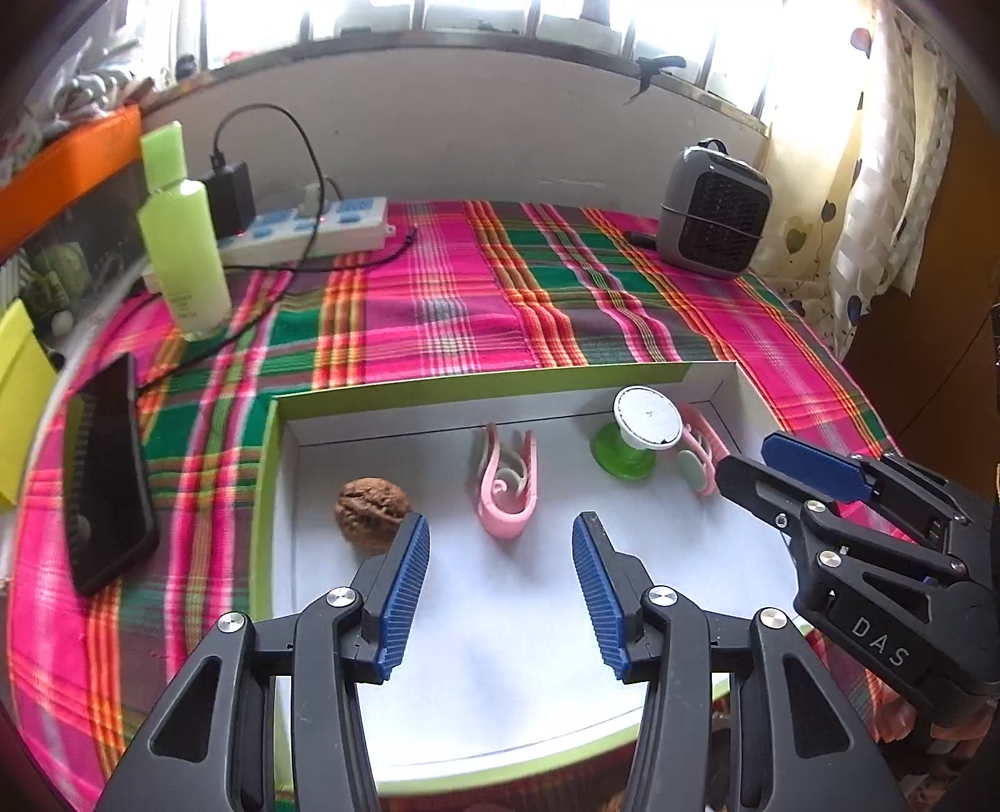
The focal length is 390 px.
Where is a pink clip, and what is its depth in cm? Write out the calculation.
Position in the image: (508, 489)
Endpoints: (480, 479), (536, 485)
Span in the image = sqrt((536 - 480)**2 + (485 - 479)**2) = 56 px
Actual span ~ 2.2 cm
Depth = focal length * actual span / span in the image = 390 * 2.2 / 56 = 15.3 cm
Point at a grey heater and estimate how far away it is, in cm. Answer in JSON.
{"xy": [717, 201], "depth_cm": 27.7}
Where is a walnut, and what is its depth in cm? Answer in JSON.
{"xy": [369, 508], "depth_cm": 12.9}
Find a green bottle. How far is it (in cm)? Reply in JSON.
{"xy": [206, 292], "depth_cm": 19.0}
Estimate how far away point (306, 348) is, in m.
0.208
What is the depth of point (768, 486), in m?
0.114
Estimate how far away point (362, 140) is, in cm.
35.4
